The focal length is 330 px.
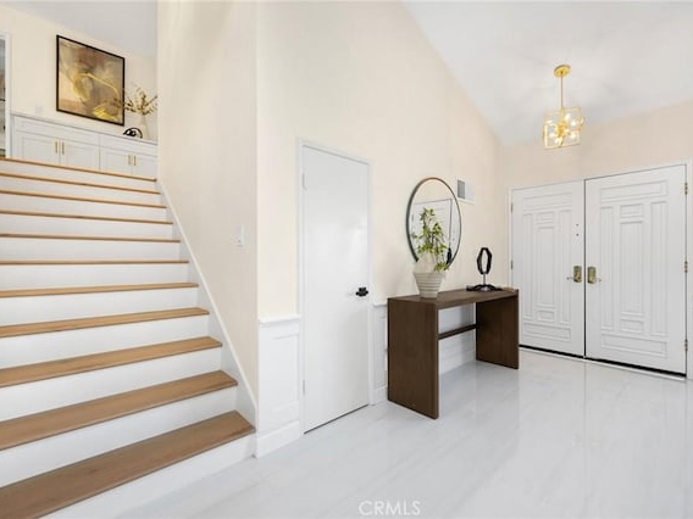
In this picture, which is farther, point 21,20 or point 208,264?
point 21,20

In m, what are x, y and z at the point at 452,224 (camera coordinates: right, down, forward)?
(1.15, -0.38, 3.67)

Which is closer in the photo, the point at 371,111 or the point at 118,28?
the point at 371,111

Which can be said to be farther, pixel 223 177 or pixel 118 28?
pixel 118 28

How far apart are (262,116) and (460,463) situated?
2399 mm

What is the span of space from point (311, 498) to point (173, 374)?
1.12 meters

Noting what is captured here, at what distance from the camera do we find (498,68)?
11.8ft

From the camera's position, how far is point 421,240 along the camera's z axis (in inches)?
126

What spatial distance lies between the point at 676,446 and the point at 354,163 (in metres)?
2.85

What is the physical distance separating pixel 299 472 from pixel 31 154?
15.4 ft

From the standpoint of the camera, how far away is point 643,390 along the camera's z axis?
3089 millimetres

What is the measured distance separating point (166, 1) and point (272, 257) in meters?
3.26

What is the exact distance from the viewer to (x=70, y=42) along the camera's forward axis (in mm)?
4431

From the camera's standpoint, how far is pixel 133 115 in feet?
16.6

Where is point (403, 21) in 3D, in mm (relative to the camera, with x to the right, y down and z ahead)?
(523, -2219, 3118)

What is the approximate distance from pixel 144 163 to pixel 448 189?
4.19m

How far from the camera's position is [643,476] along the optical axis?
1879 millimetres

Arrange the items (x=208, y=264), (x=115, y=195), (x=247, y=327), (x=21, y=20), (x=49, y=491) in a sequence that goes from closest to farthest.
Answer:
(x=49, y=491)
(x=247, y=327)
(x=208, y=264)
(x=115, y=195)
(x=21, y=20)

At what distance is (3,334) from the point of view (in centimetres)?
172

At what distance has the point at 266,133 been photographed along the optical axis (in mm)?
2073

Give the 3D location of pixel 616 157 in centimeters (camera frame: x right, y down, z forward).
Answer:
(301, -114, 380)

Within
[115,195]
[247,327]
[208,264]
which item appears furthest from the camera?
[115,195]

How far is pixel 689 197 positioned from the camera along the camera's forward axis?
11.0 feet
